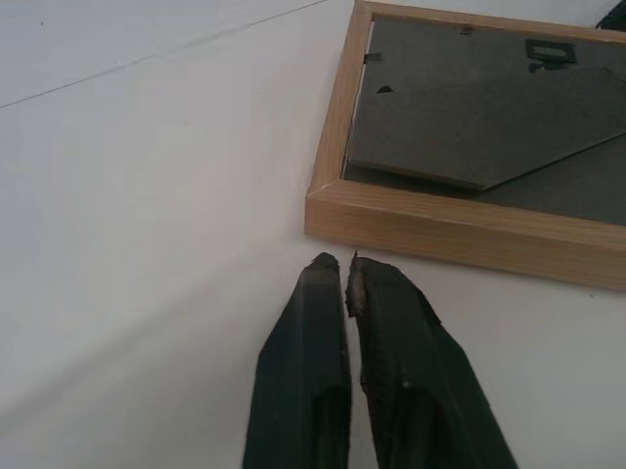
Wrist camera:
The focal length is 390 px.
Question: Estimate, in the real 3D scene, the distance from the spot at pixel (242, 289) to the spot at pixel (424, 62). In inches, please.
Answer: About 4.6 in.

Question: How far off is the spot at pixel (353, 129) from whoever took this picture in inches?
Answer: About 5.1 in.

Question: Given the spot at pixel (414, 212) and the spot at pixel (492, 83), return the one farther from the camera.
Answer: The spot at pixel (492, 83).

